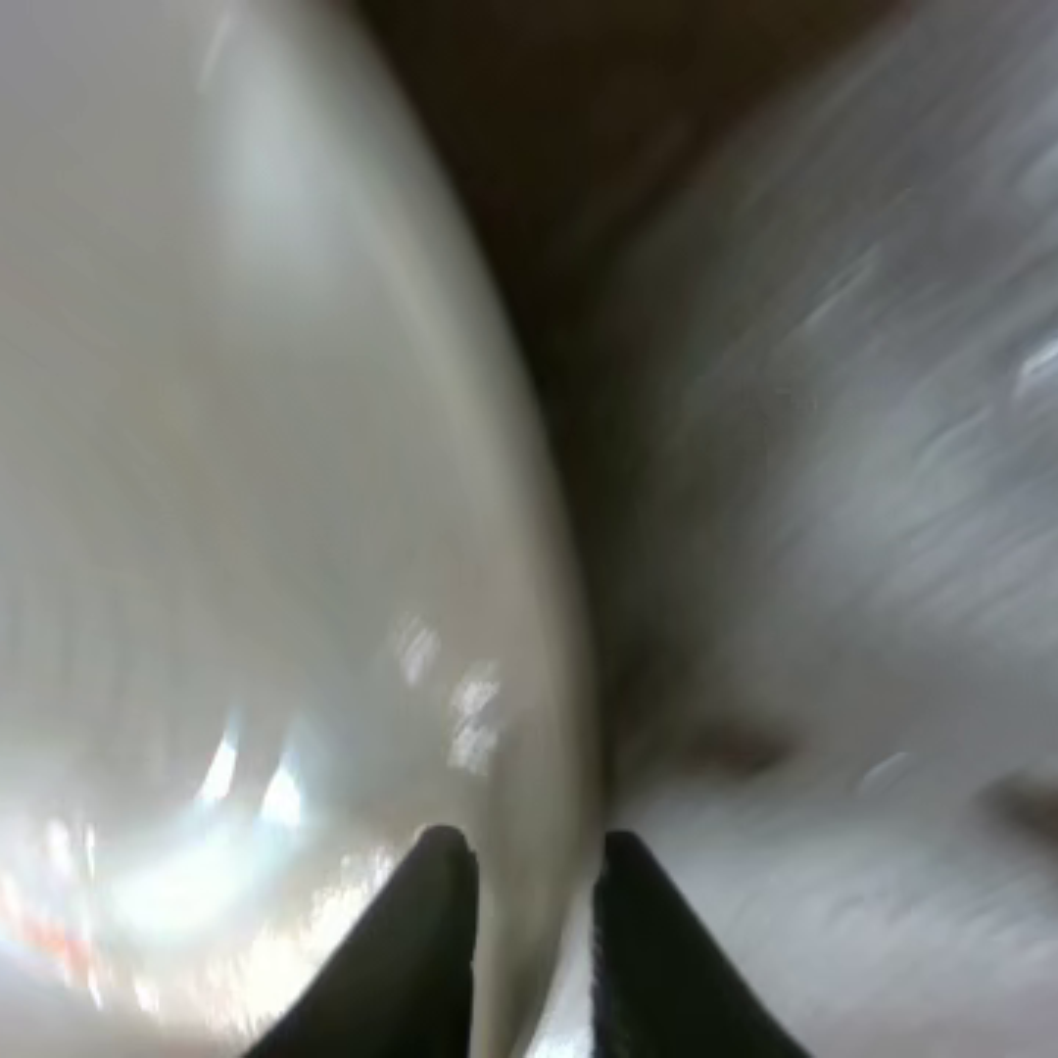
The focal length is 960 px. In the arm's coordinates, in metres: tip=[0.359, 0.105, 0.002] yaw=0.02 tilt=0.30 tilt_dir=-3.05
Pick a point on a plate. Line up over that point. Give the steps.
Plate: pixel (36, 530)
Spot straight below the gripper: (556, 798)
Gap right in the image: about -0.065 m
Gap up in the image: about 0.023 m
Image right, in the arm's axes = (cos(yaw), sin(yaw)) = (cos(0.02), sin(0.02)) = (1.000, 0.020)
Image up, in the arm's axes = (-sin(yaw), cos(yaw)) = (-0.020, 1.000)
Move = gap right * image right + gap up * image up = -0.065 * (1.000, 0.020) + 0.023 * (-0.020, 1.000) = (-0.065, 0.022) m
Goal = tip + move = (0.359, 0.105) + (-0.065, 0.022) = (0.294, 0.127) m
Distance to move = sqrt((-0.065)^2 + 0.022^2) = 0.069 m
Lined up to begin with (within 0.02 m)? 0.069 >= 0.02, so no
